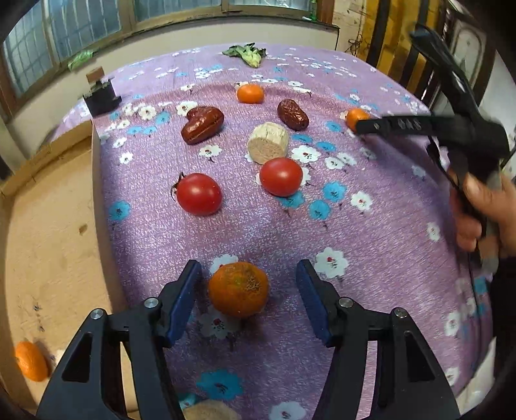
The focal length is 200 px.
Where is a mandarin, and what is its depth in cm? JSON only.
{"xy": [237, 289], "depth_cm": 9.3}
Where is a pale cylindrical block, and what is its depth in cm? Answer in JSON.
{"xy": [268, 143], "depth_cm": 15.3}
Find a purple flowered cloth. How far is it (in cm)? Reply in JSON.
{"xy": [371, 246], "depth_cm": 13.1}
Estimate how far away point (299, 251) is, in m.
0.131
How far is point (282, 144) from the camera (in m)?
0.155
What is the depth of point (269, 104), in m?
0.229
